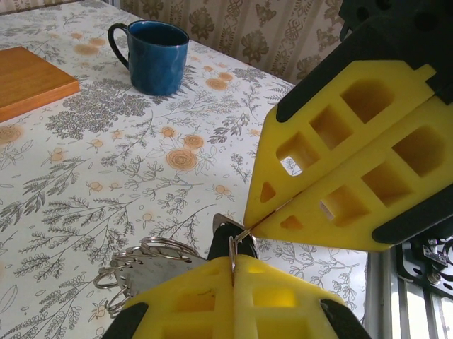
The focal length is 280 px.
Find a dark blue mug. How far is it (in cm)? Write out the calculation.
Position in the image: (158, 35)
Edge pixels: (114, 52), (185, 62)
Span in the image = √((185 - 114)² + (62 - 52)²) = 72 px
Physical span ≈ 11.7 cm
Distance from the camera = focal length × physical span / span in the image = 280 × 11.7 / 72 = 45.5 cm
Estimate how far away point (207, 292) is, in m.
0.071
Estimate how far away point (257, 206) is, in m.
0.086
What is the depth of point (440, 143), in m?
0.068
